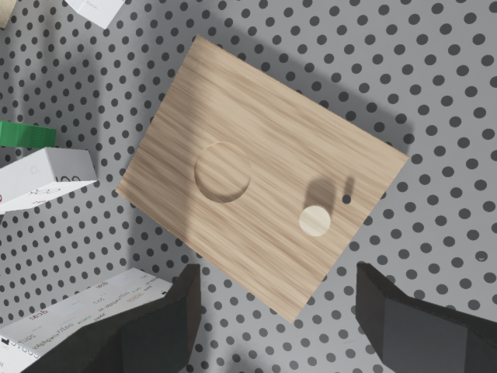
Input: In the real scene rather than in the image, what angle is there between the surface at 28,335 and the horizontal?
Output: 90 degrees
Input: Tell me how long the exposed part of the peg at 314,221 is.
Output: 1.0 cm
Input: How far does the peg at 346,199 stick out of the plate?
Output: 0.6 cm
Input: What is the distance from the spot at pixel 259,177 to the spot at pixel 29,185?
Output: 17.7 cm
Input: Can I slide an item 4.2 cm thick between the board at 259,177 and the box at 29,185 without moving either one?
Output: nope
